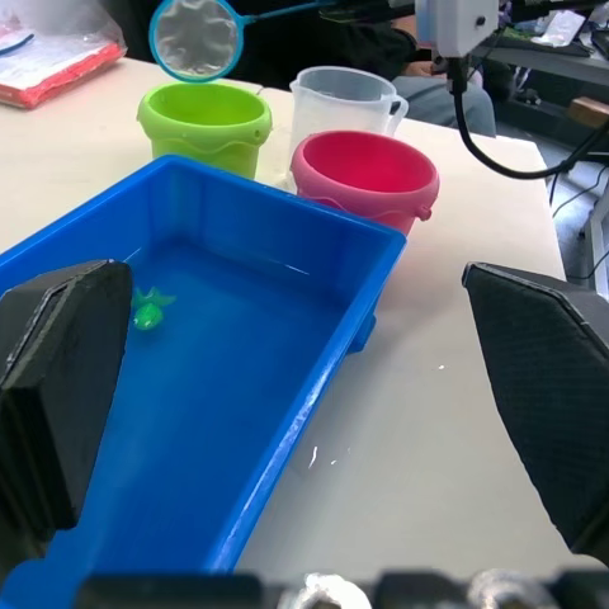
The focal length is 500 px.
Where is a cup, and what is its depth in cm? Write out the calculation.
Position in the image: (329, 102)
Endpoints: (294, 111), (395, 92)
Apparent size = √((395 - 294)² + (111 - 92)²) = 103 px
Physical size ≈ 9.9 cm
Distance = focal length × physical size / apparent size = 500 × 9.9 / 103 = 48.1 cm
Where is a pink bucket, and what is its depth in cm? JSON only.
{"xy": [372, 176], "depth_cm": 44.1}
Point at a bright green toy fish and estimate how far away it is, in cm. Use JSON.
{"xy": [146, 305], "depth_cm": 33.5}
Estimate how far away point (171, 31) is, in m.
0.407
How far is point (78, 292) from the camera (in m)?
0.071
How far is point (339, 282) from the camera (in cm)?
35.8
